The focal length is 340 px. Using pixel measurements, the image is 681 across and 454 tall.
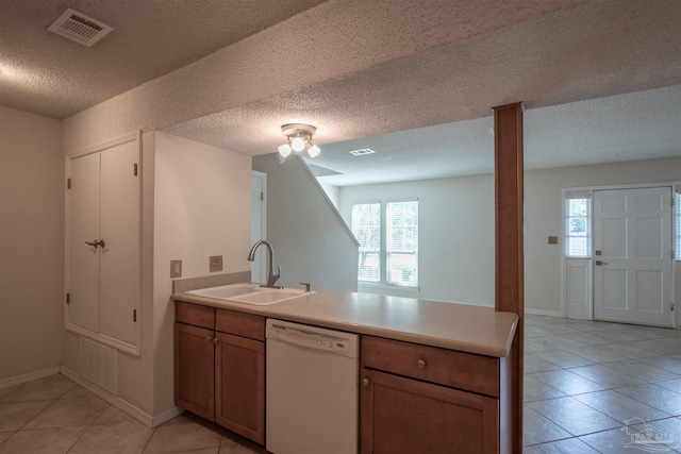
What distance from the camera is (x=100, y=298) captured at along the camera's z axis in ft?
8.43

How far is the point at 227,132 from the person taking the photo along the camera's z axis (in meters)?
2.28

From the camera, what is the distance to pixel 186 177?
239 cm

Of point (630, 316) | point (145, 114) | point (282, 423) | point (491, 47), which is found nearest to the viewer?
point (491, 47)

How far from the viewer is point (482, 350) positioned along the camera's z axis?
1251mm

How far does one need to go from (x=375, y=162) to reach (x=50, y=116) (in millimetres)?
3686

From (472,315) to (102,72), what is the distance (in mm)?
2615

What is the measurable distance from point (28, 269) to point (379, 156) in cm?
389

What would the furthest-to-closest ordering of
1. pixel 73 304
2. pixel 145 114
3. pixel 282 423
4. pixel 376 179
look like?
pixel 376 179, pixel 73 304, pixel 145 114, pixel 282 423

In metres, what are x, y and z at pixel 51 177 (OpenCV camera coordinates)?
(-2.52, -0.44, 2.96)

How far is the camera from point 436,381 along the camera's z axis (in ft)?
4.47

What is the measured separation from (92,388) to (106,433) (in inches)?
28.6

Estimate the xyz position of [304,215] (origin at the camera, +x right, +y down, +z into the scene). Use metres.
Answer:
(-0.44, -0.14, 4.14)

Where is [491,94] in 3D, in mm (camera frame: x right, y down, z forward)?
(744, -657, 1671)

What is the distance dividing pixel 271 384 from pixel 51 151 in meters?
2.88

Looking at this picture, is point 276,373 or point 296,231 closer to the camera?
point 276,373

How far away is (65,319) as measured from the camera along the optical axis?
2912 mm

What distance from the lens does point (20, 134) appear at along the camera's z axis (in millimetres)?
2799

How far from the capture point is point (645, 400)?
104 inches

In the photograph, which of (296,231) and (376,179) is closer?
(296,231)

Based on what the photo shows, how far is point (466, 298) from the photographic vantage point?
242 inches

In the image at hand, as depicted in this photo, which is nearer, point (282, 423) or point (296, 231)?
point (282, 423)

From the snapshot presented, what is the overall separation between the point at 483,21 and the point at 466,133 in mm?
2548
